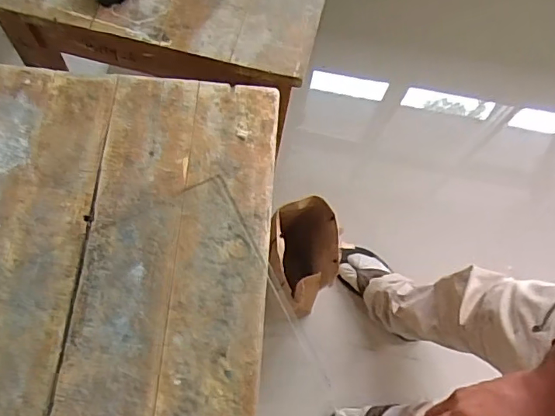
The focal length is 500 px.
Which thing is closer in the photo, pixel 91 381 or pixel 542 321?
pixel 91 381

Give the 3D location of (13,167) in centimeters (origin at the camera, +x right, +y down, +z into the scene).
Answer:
(-29.6, -4.6, 53.5)

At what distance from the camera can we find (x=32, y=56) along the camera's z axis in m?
0.798

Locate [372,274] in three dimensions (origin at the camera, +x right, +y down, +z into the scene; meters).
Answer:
(0.229, 0.163, 1.258)

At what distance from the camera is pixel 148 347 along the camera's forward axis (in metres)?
0.484

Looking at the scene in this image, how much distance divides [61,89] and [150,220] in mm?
202

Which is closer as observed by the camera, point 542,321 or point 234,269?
point 234,269

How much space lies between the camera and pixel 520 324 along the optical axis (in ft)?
2.321

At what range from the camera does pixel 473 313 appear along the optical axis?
0.846m

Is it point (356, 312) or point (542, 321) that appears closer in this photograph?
point (542, 321)

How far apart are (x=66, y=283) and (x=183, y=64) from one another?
333 mm

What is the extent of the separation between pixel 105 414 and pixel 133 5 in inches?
19.93

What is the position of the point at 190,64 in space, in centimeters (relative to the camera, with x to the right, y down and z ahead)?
(-11.7, -19.2, 65.8)

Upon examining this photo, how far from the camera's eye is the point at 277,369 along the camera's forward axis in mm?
1198

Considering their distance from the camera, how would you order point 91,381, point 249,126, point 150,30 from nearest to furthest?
point 91,381
point 249,126
point 150,30

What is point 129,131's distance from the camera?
566mm

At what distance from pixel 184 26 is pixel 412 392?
97.1 cm

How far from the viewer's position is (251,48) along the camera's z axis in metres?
0.640

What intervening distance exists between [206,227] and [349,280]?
2.613 ft

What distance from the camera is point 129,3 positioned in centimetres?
65.3

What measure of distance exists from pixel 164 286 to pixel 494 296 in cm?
54.8

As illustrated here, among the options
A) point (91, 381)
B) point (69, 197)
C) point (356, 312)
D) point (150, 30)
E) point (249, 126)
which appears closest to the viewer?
point (91, 381)

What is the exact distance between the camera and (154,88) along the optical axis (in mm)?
587
